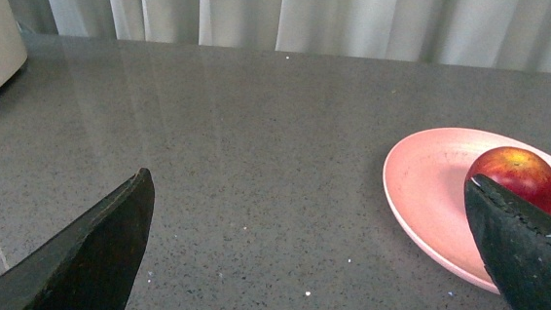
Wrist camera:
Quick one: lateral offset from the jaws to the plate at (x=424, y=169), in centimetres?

right by 17.5

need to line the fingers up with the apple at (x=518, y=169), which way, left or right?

right

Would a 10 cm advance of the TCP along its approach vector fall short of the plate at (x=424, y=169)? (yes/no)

Yes.

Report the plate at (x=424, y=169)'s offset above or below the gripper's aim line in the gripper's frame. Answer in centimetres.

down by 22.5

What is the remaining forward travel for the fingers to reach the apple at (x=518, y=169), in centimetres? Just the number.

20.1

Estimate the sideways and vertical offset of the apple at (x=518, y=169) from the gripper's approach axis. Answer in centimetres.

right by 22.1 / down by 16.1

